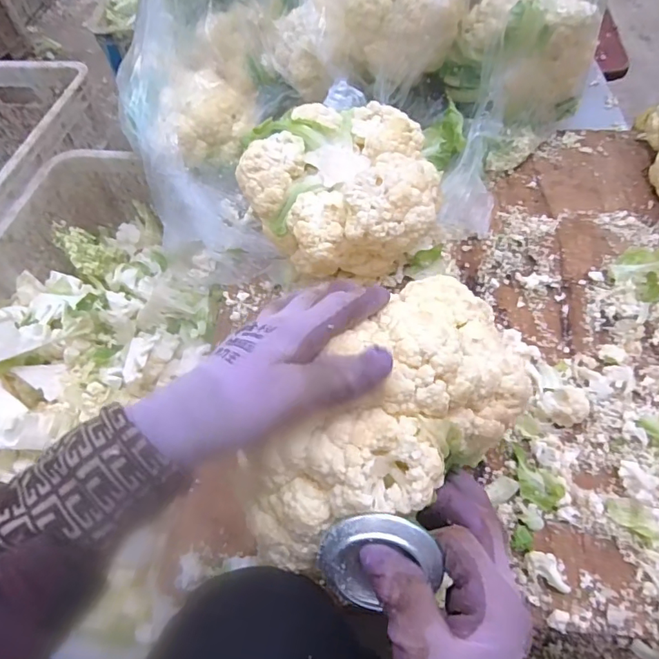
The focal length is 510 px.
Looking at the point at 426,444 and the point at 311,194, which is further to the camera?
the point at 311,194

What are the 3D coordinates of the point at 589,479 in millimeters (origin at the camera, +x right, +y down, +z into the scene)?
(208, 120, 406)

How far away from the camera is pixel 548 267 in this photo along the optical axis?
0.53 meters

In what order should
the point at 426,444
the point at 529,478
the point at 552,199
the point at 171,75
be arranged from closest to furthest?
the point at 426,444 < the point at 529,478 < the point at 552,199 < the point at 171,75

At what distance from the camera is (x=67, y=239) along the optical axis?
740 mm

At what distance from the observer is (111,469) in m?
0.22

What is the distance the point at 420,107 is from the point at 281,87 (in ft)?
0.63

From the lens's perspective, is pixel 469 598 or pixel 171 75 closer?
pixel 469 598

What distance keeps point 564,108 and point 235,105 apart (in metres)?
0.42

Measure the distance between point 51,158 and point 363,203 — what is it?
601 millimetres

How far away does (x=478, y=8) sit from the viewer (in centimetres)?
56.9

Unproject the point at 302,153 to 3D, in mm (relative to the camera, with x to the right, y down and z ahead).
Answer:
(-25, -164, 471)

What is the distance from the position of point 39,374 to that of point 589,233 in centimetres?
64.1

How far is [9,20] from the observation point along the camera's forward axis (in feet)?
4.99

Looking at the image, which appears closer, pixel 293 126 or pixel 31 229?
pixel 293 126

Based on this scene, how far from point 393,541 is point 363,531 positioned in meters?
0.01

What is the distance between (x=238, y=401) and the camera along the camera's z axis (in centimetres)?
23.4

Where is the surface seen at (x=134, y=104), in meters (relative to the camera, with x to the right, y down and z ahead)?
(-0.249, -0.288, 0.648)

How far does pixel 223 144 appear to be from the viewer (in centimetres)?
67.1

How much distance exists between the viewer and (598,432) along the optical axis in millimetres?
425

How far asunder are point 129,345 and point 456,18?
21.28 inches

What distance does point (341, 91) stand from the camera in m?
0.58

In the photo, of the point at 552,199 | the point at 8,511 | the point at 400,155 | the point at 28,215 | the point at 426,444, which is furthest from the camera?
the point at 28,215
